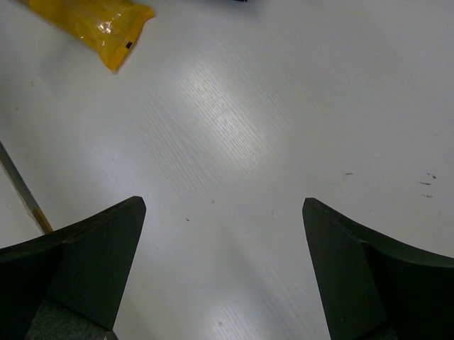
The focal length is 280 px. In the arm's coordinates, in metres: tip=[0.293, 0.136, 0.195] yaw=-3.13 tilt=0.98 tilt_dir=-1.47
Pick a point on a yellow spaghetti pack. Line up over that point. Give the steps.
Yellow spaghetti pack: at (109, 25)
Where the gripper would land: (248, 200)
Error right in the picture ≈ -0.173 m
Error up in the picture ≈ 0.218 m
Picture right, in the arm's axes = (cos(yaw), sin(yaw)) = (cos(-3.13), sin(-3.13)) = (-1.000, -0.012)
Picture up, in the arm's axes = (-sin(yaw), cos(yaw)) = (0.012, -1.000)
Move = error right * picture right + error up * picture up = -0.173 * (-1.000, -0.012) + 0.218 * (0.012, -1.000) = (0.176, -0.216) m
New position = tip + move = (0.293, 0.136) + (0.176, -0.216) = (0.469, -0.080) m
Length of the move = sqrt(0.176^2 + (-0.216)^2) = 0.279 m
Already lined up (within 0.02 m)? 0.279 >= 0.02, so no
